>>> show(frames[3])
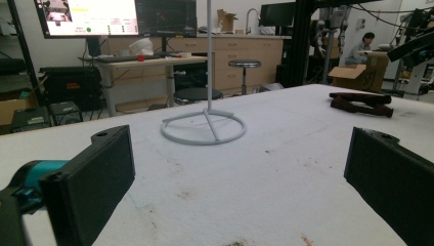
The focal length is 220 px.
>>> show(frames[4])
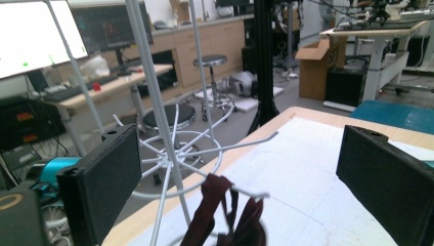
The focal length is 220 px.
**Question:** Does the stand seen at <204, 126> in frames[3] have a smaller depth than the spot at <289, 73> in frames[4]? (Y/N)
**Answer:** Y

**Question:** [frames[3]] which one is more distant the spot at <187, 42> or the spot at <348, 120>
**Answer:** The spot at <187, 42>

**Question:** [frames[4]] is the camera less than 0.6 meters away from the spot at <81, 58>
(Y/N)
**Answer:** N

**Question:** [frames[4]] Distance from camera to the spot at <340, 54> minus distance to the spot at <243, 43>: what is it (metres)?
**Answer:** Approx. -1.25 meters

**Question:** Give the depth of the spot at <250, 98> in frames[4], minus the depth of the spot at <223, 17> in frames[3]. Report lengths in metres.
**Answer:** -0.77 meters

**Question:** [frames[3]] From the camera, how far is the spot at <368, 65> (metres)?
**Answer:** Approx. 2.12 meters

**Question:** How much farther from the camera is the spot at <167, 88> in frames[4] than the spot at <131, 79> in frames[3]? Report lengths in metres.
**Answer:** 0.48 meters

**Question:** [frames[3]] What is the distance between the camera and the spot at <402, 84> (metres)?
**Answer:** Approx. 3.77 meters

